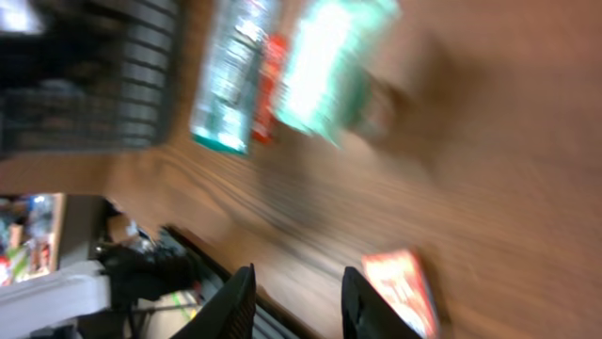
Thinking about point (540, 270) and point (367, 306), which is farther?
point (540, 270)

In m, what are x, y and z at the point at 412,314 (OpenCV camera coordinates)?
(0.110, 0.139, 0.290)

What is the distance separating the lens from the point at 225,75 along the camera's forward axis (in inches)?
18.98

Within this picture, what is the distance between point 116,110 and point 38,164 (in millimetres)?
402

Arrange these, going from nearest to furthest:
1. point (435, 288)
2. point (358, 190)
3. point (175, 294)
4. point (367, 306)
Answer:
1. point (367, 306)
2. point (435, 288)
3. point (358, 190)
4. point (175, 294)

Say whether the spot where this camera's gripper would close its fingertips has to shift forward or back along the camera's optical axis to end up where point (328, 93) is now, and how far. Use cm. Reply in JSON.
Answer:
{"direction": "forward", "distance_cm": 15.0}

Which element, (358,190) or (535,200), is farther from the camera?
(358,190)

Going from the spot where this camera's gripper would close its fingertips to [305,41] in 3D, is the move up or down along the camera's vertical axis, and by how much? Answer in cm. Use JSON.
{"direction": "up", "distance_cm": 13.2}

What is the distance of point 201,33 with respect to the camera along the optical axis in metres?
0.590

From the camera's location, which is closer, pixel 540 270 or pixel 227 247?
pixel 540 270

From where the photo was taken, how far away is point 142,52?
56.8cm

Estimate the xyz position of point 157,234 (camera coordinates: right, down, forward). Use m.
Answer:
(-0.315, 0.146, 0.683)

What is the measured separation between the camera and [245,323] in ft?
0.275

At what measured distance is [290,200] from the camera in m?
0.424

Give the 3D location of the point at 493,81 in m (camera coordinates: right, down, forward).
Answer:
(0.174, -0.078, 0.270)

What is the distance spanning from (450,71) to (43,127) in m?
0.592

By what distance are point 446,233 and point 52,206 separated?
206.7 cm

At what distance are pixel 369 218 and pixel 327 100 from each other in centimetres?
15.8

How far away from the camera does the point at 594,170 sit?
225mm

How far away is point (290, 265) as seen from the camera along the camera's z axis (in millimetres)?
420

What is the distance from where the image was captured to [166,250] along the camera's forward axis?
0.588 meters

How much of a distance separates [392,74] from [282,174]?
196mm

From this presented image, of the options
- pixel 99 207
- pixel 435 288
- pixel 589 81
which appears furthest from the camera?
pixel 99 207

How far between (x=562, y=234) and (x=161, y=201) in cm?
67.2

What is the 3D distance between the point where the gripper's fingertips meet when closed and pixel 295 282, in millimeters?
337

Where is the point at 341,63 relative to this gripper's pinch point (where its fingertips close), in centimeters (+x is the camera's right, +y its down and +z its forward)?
(3.5, -11.7, 14.3)

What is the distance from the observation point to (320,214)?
389 millimetres
